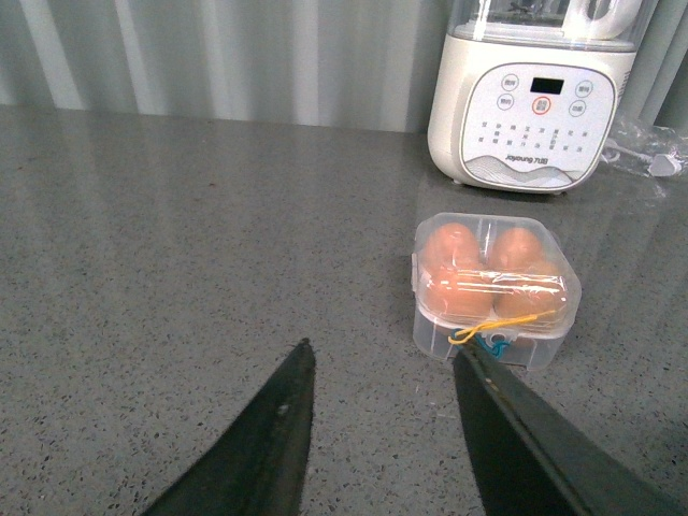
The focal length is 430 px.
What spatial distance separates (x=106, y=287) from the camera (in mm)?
342

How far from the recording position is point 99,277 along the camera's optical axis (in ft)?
1.157

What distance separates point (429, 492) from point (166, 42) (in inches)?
30.51

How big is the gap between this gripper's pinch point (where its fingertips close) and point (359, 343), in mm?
203

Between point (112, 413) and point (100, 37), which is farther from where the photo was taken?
point (100, 37)

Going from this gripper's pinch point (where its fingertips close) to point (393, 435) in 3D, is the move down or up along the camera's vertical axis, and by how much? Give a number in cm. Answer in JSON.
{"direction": "down", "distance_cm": 7.5}

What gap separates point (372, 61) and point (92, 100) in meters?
0.509

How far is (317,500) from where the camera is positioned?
0.208m

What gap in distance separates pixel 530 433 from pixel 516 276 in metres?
0.211

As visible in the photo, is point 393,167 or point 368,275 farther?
point 393,167

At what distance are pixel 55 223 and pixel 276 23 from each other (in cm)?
47.3

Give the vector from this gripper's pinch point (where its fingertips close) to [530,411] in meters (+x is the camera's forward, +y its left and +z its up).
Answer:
(-0.029, -0.023, -0.004)

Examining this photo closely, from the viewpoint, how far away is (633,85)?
691 mm

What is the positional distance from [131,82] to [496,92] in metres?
0.627

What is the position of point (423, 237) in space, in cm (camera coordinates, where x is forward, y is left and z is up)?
(32.2, -6.0, 2.1)

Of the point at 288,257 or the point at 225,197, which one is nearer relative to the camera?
the point at 288,257

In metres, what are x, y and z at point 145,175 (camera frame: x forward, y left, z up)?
(0.537, 0.249, 0.112)

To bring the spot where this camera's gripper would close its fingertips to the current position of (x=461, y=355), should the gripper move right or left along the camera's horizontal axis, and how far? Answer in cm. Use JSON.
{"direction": "right", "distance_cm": 1.9}

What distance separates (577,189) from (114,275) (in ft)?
1.837

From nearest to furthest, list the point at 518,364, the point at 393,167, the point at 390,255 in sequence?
the point at 518,364
the point at 390,255
the point at 393,167

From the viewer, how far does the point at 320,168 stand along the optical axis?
59.0 cm

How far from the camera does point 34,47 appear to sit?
728mm

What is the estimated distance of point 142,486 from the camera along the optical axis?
0.209 metres

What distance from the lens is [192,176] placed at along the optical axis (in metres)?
0.541

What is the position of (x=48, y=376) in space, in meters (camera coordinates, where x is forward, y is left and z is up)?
(0.263, 0.182, -0.070)

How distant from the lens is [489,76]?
452 mm

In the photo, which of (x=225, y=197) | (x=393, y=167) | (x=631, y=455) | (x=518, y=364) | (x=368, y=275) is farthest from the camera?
(x=393, y=167)
